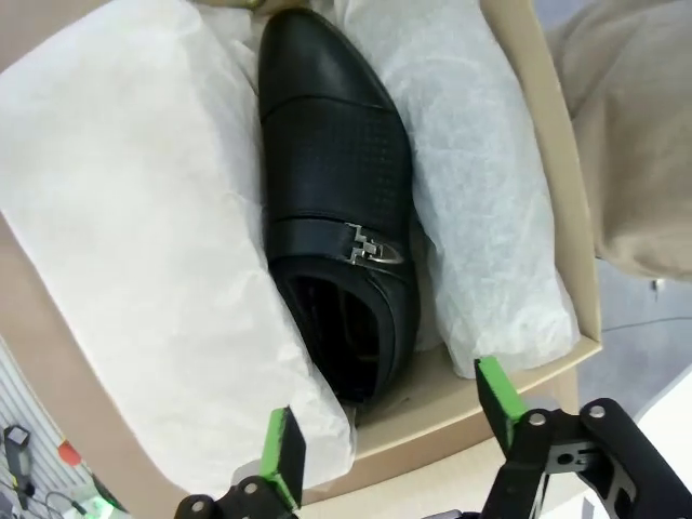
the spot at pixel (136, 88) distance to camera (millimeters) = 171
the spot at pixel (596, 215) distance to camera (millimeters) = 345
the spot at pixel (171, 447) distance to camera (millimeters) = 243
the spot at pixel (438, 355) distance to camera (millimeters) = 297
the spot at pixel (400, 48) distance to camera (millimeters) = 209
